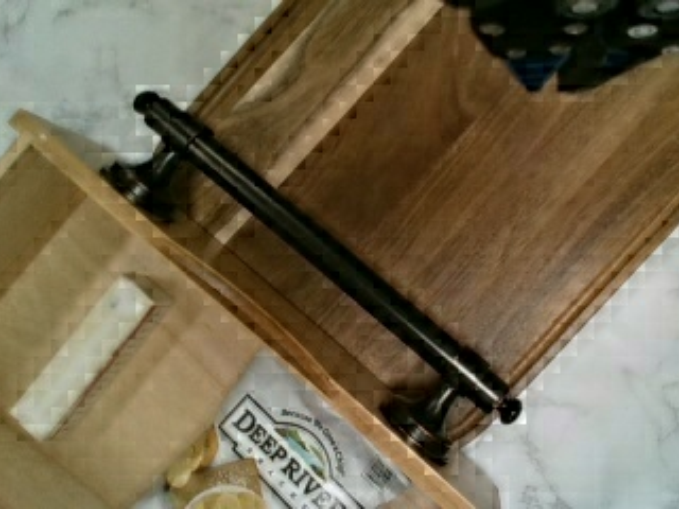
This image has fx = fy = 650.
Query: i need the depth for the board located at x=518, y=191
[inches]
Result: Somewhere near 17.8 in.
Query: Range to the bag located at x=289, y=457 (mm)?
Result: About 412 mm.
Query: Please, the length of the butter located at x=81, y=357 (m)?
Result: I'd guess 0.119 m.
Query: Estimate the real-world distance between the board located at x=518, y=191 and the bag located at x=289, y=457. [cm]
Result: About 23.0 cm, straight-line.
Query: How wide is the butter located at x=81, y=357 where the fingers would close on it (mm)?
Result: About 30 mm across.
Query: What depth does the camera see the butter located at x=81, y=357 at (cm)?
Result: Looks like 42.7 cm.
